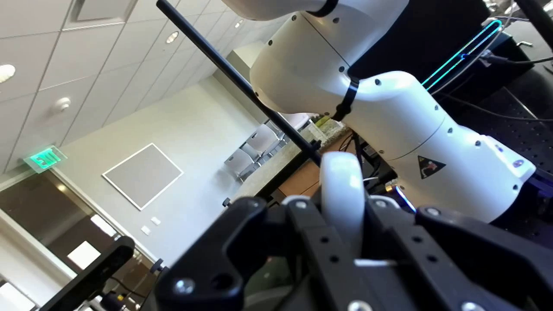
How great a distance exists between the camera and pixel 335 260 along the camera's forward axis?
0.287 ft

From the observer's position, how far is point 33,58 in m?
2.778

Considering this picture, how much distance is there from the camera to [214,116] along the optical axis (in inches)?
259.14

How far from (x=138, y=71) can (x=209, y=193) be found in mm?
2382

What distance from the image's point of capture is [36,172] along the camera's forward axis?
460.8cm

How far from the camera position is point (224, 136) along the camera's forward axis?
647.1 cm

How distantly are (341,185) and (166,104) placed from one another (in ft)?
21.374

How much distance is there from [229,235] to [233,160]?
5.877m

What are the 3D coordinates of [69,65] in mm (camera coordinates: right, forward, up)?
(-2136, 3241, 922)

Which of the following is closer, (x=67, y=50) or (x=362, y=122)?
(x=362, y=122)

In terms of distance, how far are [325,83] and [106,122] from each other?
18.264 ft

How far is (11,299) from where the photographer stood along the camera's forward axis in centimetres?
402.0

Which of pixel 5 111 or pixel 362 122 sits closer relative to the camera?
pixel 362 122

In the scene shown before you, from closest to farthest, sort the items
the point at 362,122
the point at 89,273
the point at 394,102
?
1. the point at 394,102
2. the point at 362,122
3. the point at 89,273

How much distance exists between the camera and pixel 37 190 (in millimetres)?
4607

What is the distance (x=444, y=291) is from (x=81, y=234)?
5.534m

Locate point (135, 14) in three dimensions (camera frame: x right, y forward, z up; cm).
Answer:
(-149.1, 330.6, 147.2)

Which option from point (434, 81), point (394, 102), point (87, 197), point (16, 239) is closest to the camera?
point (394, 102)

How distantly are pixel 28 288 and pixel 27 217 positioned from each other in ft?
3.130

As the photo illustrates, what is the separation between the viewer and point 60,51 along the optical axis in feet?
9.691

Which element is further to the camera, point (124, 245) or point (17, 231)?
point (17, 231)

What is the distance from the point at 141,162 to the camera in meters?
5.407

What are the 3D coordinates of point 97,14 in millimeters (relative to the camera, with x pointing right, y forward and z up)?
(-1644, 2874, 1287)
